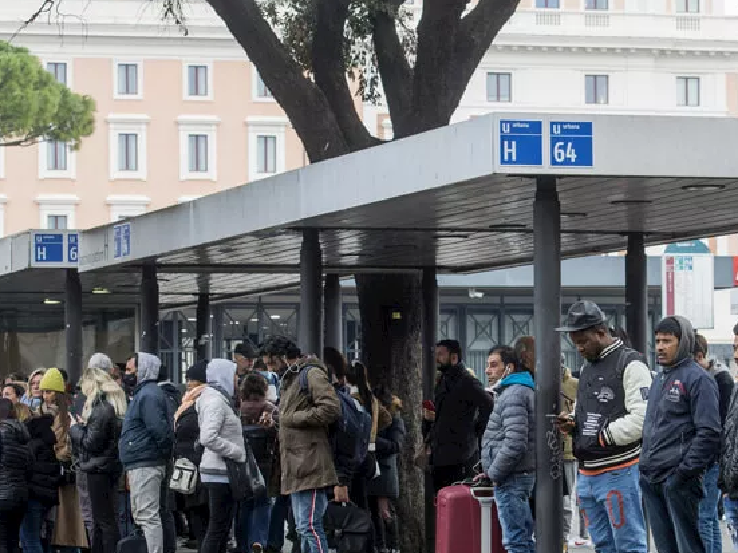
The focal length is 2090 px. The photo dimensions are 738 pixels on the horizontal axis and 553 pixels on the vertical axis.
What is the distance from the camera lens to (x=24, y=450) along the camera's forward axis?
51.7 ft

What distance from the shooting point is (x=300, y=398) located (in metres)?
13.4

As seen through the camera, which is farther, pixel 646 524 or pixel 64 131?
pixel 64 131

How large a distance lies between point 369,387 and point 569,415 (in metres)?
4.14

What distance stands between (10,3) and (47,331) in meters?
54.7

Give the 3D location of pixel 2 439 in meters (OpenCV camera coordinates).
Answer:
(-2.71, 1.21, 15.73)

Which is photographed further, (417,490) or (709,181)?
(417,490)

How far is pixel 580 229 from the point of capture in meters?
16.0

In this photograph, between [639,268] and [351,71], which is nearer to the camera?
[639,268]

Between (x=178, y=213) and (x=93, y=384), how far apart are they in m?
2.30

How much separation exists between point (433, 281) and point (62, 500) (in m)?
4.35

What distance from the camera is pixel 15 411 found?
16088mm

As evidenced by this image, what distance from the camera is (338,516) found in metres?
13.9

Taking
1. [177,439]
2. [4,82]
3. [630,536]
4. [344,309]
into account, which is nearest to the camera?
[630,536]

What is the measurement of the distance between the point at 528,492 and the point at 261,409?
8.64ft

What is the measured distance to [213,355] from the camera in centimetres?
3184

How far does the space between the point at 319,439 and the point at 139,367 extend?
2162mm

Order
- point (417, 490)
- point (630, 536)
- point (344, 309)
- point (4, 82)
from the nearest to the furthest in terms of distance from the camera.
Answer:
1. point (630, 536)
2. point (417, 490)
3. point (344, 309)
4. point (4, 82)

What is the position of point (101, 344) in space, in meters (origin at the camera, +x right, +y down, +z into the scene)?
(-3.55, 0.91, 28.18)

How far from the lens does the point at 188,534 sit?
19419 mm

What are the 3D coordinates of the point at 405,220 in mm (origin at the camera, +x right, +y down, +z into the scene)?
(260, -403, 15007)

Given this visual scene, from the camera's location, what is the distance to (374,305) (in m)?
18.6

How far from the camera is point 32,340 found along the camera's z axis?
28501 millimetres
